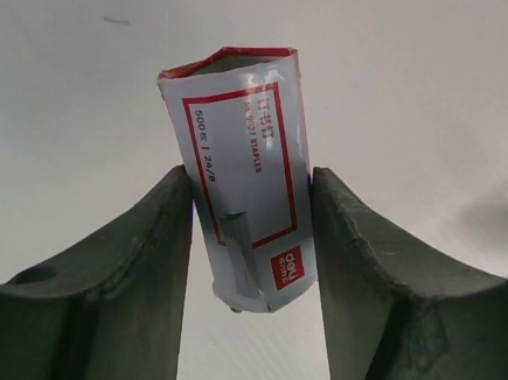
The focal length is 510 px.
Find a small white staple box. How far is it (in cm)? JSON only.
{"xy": [229, 92], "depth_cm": 12.4}
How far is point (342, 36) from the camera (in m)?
0.24
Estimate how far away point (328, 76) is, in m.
0.24
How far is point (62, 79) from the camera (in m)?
0.24
